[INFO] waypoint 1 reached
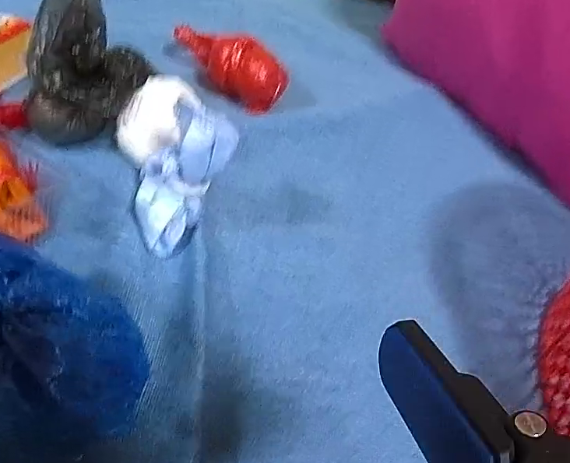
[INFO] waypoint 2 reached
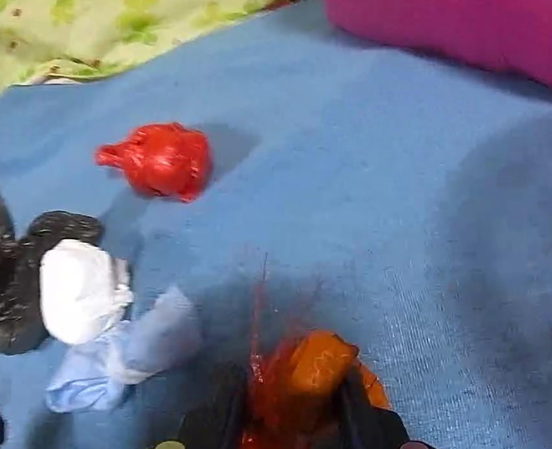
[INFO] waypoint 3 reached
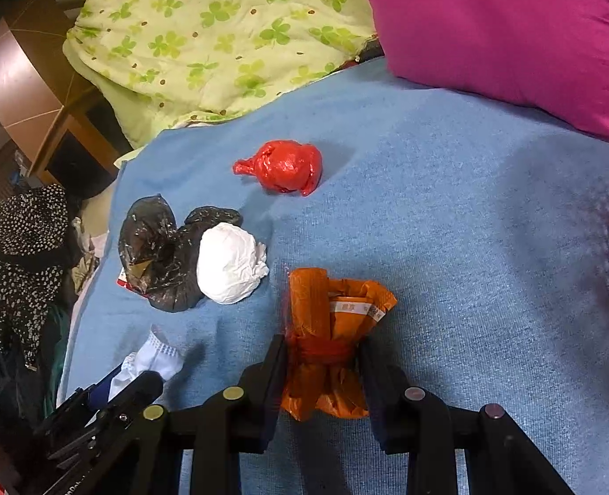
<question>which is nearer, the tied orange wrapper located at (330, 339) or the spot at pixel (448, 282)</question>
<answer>The tied orange wrapper located at (330, 339)</answer>
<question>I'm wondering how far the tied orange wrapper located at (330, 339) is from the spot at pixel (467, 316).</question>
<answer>~3.1 inches</answer>
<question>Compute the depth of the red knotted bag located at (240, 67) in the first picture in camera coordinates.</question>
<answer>~14.8 inches</answer>
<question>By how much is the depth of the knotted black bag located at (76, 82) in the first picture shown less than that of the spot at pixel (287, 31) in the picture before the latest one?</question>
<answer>7.6 inches</answer>
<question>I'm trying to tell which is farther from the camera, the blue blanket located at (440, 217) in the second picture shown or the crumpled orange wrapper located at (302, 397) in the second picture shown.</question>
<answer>The blue blanket</answer>
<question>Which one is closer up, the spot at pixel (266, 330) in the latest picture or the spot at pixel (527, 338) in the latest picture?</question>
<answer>The spot at pixel (527, 338) in the latest picture</answer>
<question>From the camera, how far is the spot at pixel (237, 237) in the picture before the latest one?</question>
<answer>~8.8 inches</answer>
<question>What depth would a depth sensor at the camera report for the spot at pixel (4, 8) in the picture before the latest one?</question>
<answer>~24.0 inches</answer>
